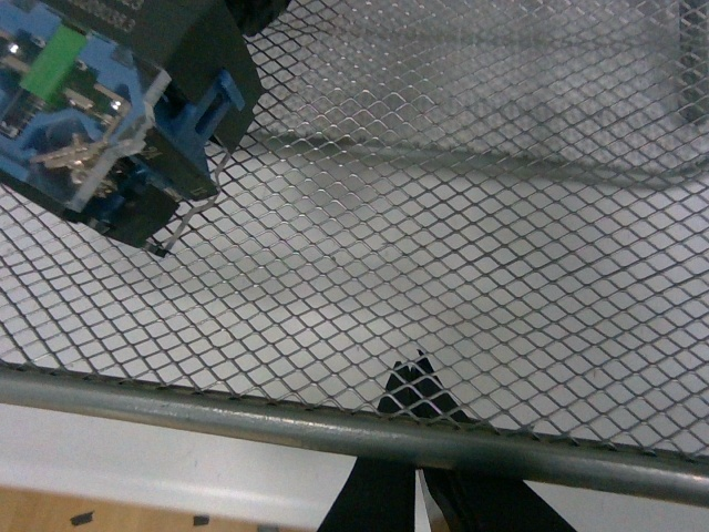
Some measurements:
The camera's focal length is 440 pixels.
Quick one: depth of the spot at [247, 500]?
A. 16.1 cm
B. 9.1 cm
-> A.
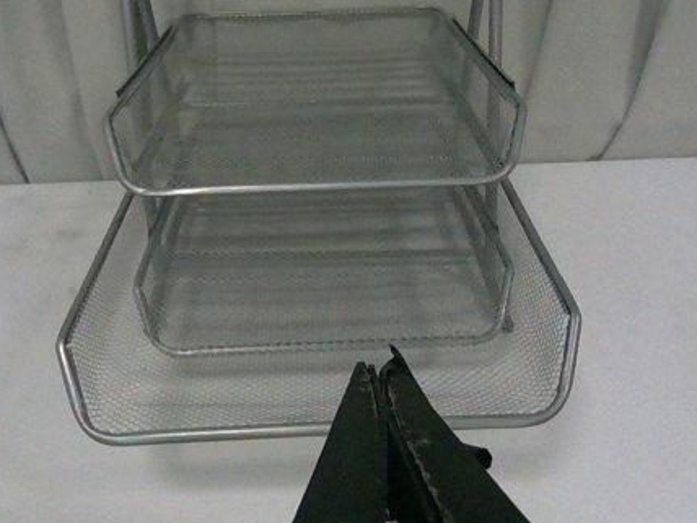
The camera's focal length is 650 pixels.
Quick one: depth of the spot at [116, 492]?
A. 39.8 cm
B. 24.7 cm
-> A.
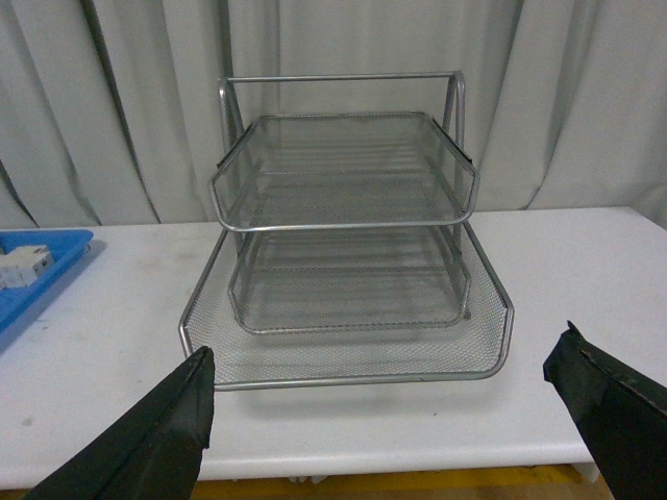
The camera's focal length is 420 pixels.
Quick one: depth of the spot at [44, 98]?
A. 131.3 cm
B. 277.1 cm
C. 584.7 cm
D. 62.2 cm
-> D.
